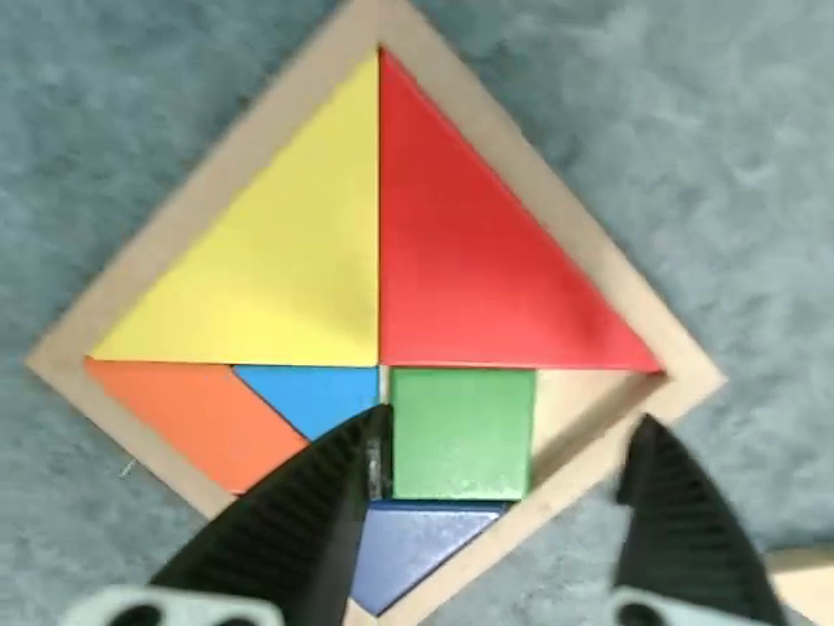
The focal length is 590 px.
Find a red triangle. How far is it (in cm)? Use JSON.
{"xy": [477, 261], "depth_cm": 13.4}
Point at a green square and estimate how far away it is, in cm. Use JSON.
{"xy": [463, 432], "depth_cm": 14.4}
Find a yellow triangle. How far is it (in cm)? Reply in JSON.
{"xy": [282, 266], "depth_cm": 13.4}
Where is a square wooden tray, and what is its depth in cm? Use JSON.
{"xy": [145, 281], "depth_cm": 13.5}
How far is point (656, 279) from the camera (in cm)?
14.5
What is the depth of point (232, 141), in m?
0.126
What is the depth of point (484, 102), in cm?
12.6
